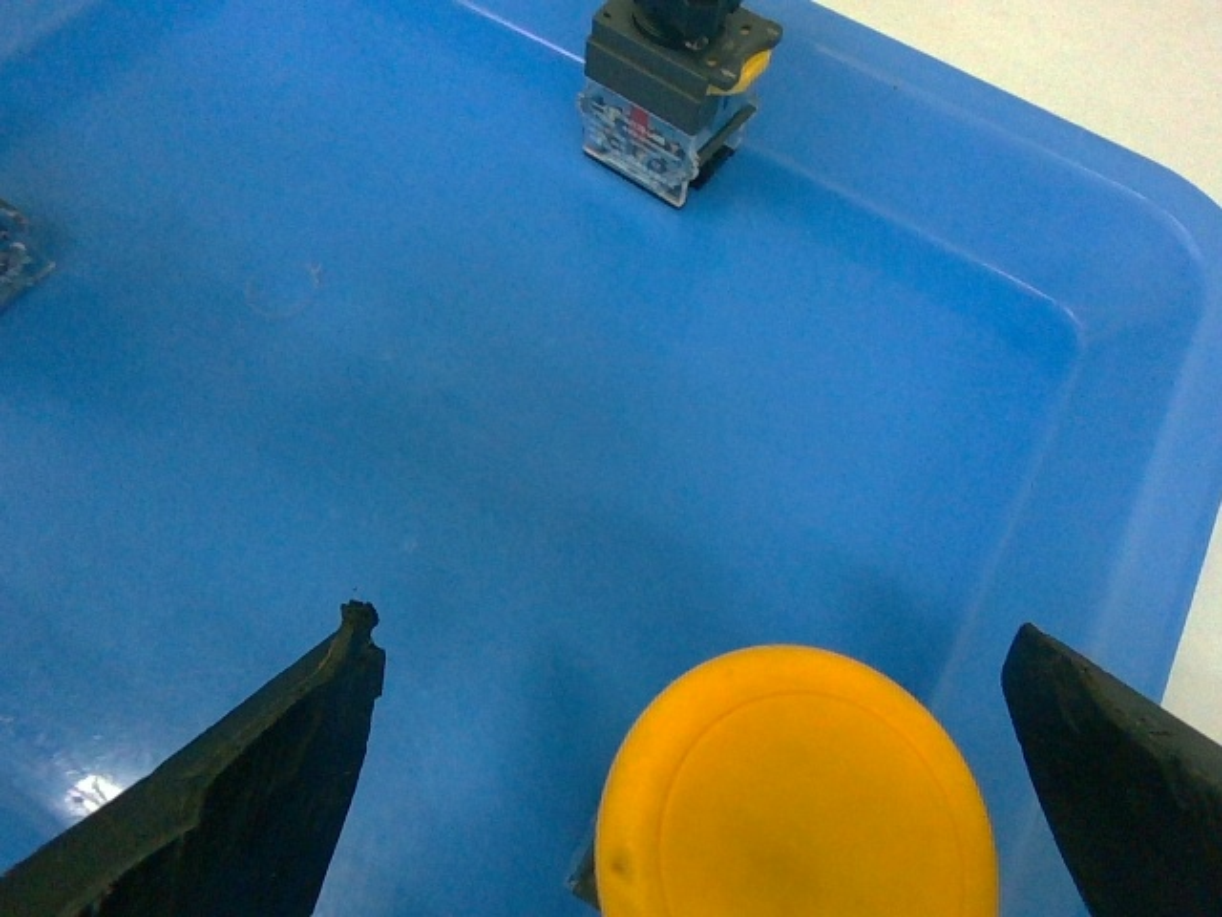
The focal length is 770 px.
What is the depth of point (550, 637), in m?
0.150
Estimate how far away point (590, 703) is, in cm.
14.5
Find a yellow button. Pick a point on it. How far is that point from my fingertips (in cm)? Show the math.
Where the fingertips would meet: at (689, 650), depth ~ 10.1 cm
Yellow button: at (795, 788), depth ~ 7.3 cm
Forward = object depth - fingertip depth = 7.3 - 10.1 = -2.8 cm
Right of the fingertips ~ 0.8 cm
Down from the fingertips ~ 0.7 cm
Distance = sqrt(forward**2 + right**2 + down**2) = sqrt((-2.8)**2 + 0.8**2 + 0.7**2) = 3.0 cm
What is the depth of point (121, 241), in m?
0.182
